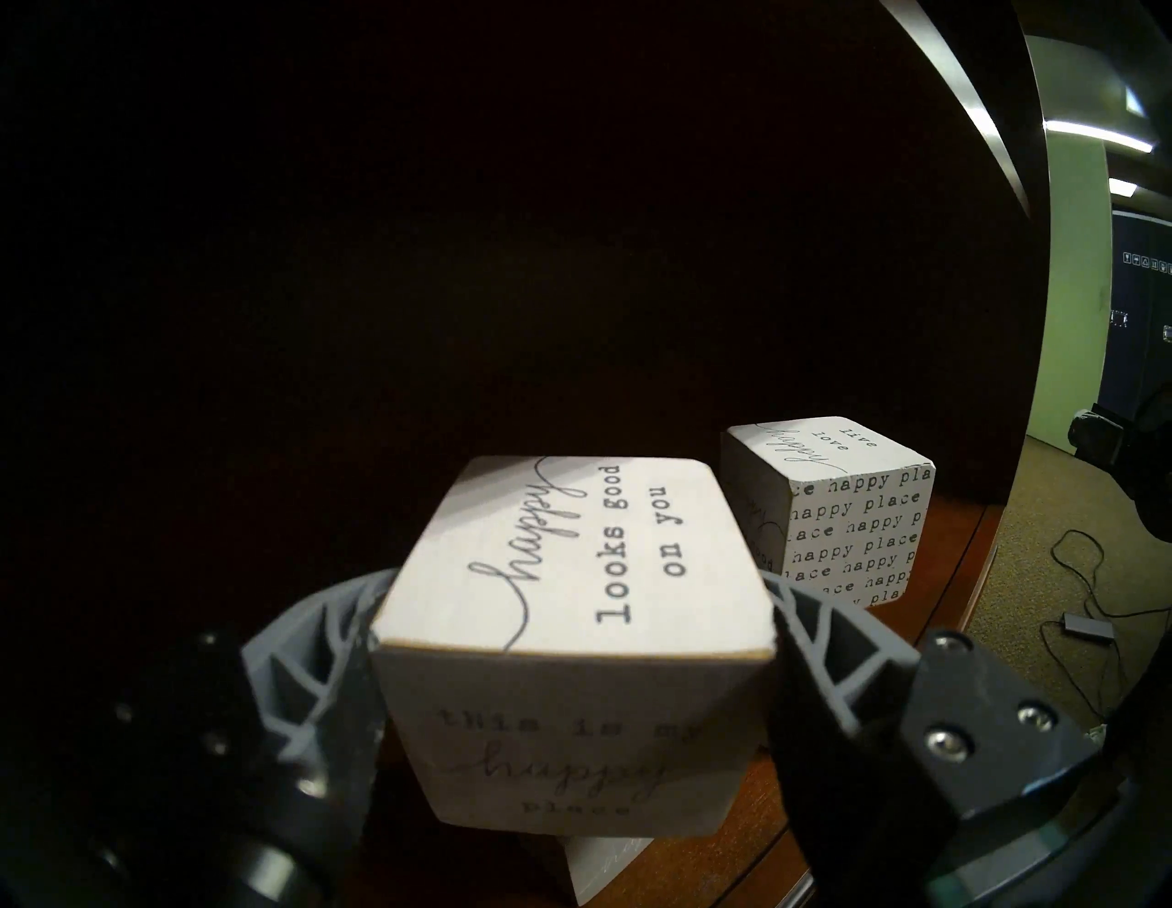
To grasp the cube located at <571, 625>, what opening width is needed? 74mm
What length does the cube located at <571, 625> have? 107mm
